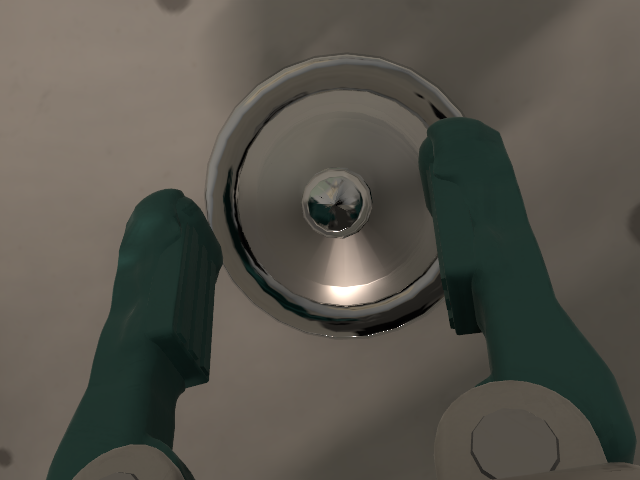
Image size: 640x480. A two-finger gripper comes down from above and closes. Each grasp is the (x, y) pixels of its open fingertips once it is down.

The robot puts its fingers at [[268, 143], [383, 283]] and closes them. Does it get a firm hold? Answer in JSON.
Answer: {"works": true}

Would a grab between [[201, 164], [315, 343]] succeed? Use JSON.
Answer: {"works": false, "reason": "misses"}

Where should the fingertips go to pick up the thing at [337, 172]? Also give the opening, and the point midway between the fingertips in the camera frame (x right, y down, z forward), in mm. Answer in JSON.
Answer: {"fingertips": [[313, 136], [367, 265]], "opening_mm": 42, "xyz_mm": [6, -12, 167]}

